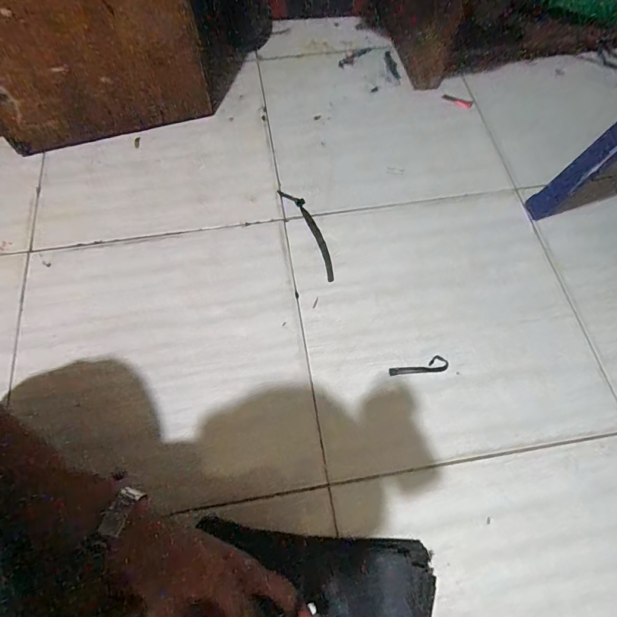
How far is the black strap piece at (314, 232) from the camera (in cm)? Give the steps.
Endpoints: (280, 190), (332, 282)
Real size: about 17.1 cm
Size in the image = sqrt((332 - 280)^2 + (282 - 190)^2) = 106 px
Focal length: about 390 px
Distance from the camera = focal length * real size / size in the image = 390 * 17.1 / 106 = 62.9 cm
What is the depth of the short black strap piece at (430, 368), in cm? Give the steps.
Endpoints: (388, 369), (448, 363)
Real size: about 8.3 cm
Size in the image = sqrt((448 - 388)^2 + (369 - 363)^2) = 60 px
Distance from the camera = focal length * real size / size in the image = 390 * 8.3 / 60 = 54.0 cm
